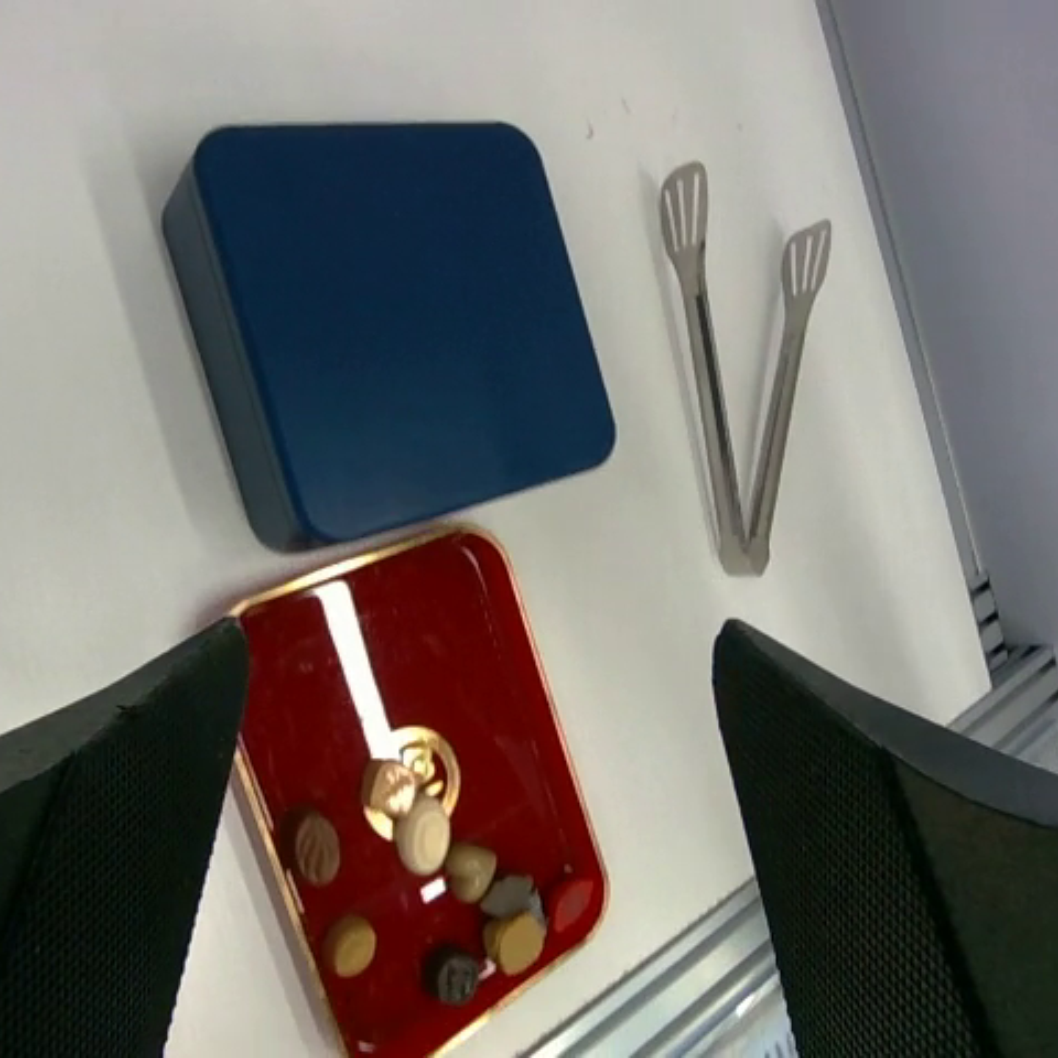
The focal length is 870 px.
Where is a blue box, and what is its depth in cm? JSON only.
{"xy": [375, 276], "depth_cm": 39.1}
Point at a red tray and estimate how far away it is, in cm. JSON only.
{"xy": [400, 649], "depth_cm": 44.7}
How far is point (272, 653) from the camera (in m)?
0.410
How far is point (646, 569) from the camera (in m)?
0.546
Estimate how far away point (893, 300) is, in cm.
72.8
